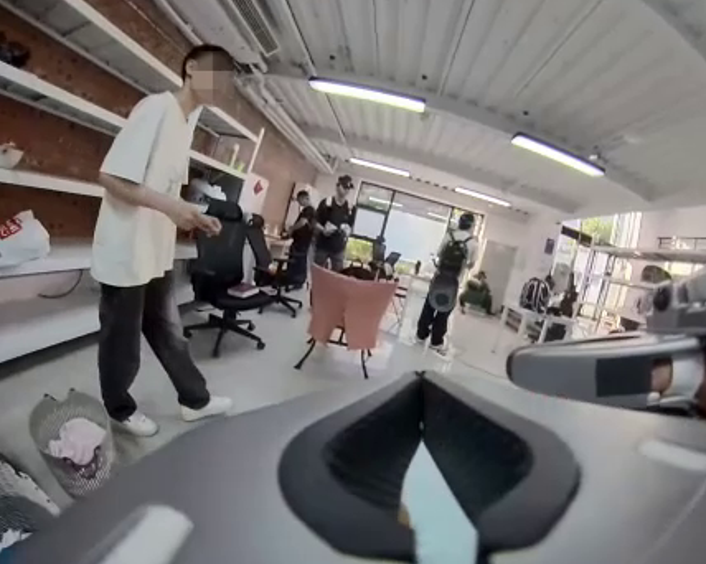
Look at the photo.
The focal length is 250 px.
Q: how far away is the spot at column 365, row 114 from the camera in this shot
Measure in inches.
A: 124.5
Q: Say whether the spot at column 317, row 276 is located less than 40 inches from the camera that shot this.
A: no
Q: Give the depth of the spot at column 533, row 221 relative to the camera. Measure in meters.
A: 4.113
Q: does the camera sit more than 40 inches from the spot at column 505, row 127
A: yes
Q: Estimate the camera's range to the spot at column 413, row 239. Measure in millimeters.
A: 4558
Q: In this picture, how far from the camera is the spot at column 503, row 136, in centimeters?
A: 210.8
